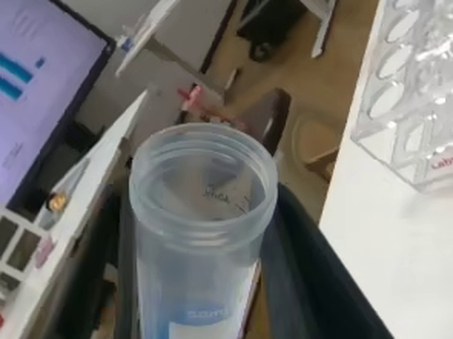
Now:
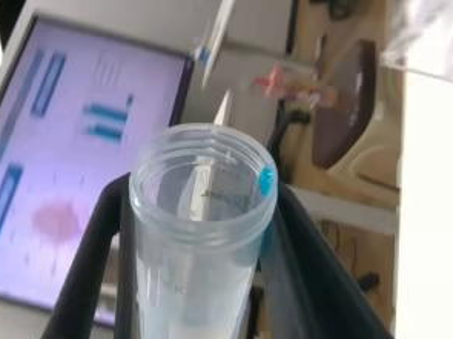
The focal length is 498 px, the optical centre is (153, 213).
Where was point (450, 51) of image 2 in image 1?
[402, 147]
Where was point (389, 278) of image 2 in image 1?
hidden
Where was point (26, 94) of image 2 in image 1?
out of view
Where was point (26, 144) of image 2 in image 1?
out of view
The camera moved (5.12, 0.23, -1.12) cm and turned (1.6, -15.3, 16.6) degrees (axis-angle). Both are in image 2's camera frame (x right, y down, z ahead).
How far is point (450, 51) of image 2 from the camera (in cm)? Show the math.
In image 1: (402, 147)
Lens distortion: small
Corrected for the turn = (402, 147) rotated by (-1.6, 15.3, -16.6) degrees = (559, 47)
Parallax in x = 559 - 450 = 109 px
Pixels from centre = 559 - 153 = 406 px
Depth = (focal length * move right - pixels from centre * move ahead) / parallax = (498 * 5.12 - 406 * (-1.12)) / 109 = (2549.76 - (-454.72)) / 109 = 3004.48 / 109 = 27.6 cm
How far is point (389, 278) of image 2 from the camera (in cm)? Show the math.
In image 1: hidden, so can't triangulate
Estimated depth ~ 169.8 cm
